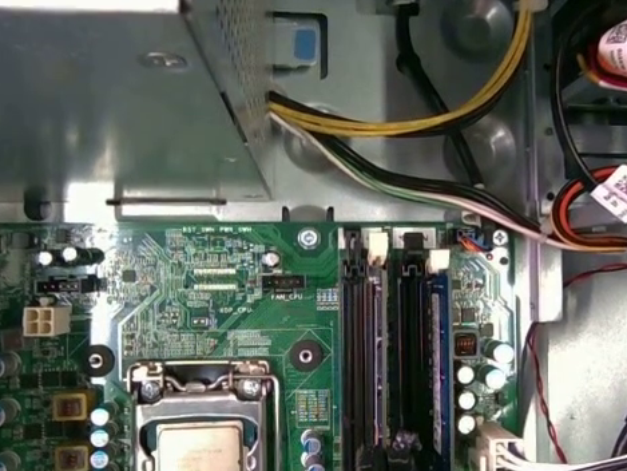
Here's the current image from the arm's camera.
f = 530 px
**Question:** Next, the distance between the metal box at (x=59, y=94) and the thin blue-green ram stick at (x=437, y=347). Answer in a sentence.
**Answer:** The segment joining the metal box at (x=59, y=94) and the thin blue-green ram stick at (x=437, y=347) has a length of 13.9 centimetres.

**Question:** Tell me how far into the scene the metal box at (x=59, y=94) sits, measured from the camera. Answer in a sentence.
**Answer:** The photo places the metal box at (x=59, y=94) at a depth of 8.5 centimetres.

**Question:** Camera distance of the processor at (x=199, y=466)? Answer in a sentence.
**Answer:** The estimated depth of the processor at (x=199, y=466) from the camera is 18.6 centimetres.

